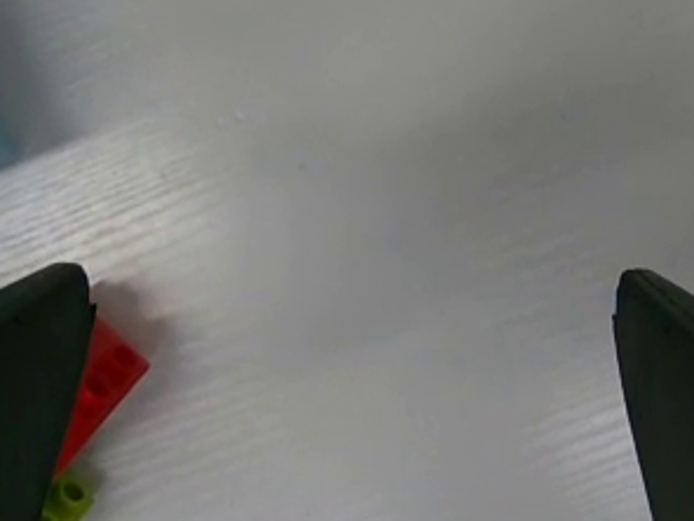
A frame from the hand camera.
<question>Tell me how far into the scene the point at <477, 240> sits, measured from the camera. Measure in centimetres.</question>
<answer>It's about 28.9 centimetres away.</answer>
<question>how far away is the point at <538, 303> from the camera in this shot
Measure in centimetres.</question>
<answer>Close to 29.2 centimetres.</answer>
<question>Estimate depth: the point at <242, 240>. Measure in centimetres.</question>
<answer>Approximately 28.8 centimetres.</answer>
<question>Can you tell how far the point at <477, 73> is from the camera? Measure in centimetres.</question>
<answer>Looks like 28.2 centimetres.</answer>
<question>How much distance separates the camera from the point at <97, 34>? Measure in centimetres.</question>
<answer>27.8 centimetres or so.</answer>
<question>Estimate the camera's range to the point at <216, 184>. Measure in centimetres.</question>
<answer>28.5 centimetres from the camera.</answer>
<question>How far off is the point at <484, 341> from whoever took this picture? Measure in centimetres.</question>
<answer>About 29.3 centimetres.</answer>
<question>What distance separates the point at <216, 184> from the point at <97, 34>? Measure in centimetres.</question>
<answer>approx 5.8 centimetres</answer>
